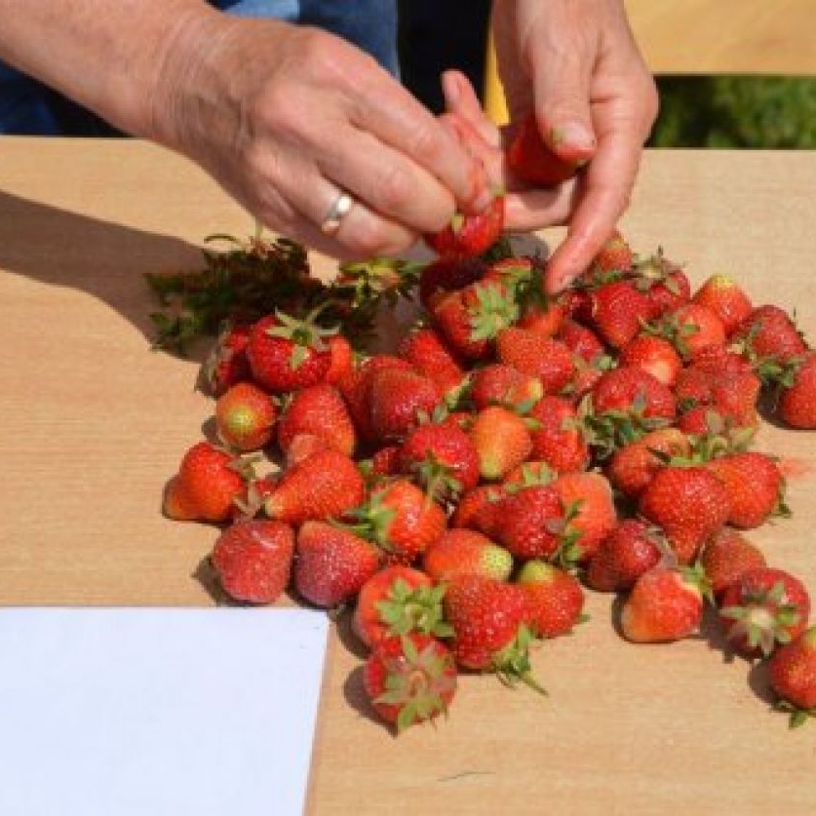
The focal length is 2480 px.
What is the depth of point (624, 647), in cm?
109.5
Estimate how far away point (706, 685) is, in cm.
107.5
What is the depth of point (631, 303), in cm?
124.3
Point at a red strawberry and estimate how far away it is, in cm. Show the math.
Position in the image: (489, 627)
Edge pixels: (461, 575), (539, 691)
Size in the image = √((539 - 461)² + (691 - 575)²) = 140 px
Actual size ≈ 6.0 cm
Distance = focal length · actual size / size in the image = 2480 · 6.0 / 140 = 106.3 cm
